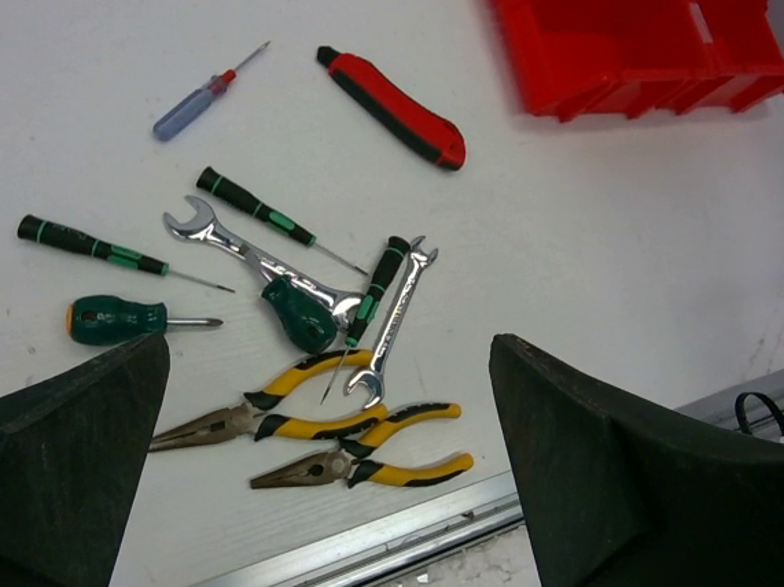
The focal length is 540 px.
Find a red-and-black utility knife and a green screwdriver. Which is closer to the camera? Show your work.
Red-and-black utility knife: pixel (434, 137), depth ≈ 45.5 cm
Green screwdriver: pixel (102, 318), depth ≈ 33.6 cm
Depths: 33.6 < 45.5
Closer: green screwdriver
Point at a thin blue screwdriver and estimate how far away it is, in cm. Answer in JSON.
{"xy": [172, 124], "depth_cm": 40.6}
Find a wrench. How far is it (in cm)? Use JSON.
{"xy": [370, 375], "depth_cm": 40.1}
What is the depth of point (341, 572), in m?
0.364
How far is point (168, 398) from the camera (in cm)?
36.3
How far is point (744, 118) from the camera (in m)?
0.608
